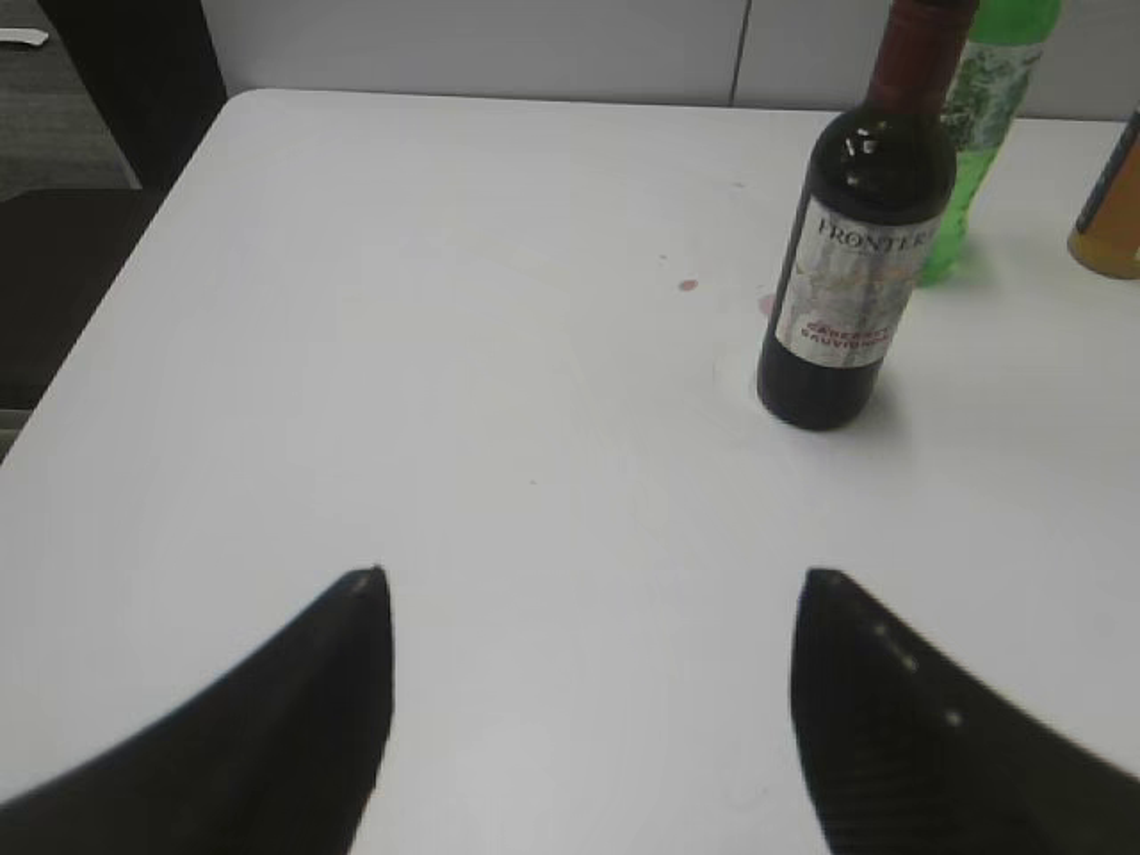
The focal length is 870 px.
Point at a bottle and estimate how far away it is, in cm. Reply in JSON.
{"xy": [880, 168], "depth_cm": 34.8}
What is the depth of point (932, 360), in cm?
49.7
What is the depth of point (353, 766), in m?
0.103
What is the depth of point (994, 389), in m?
0.482
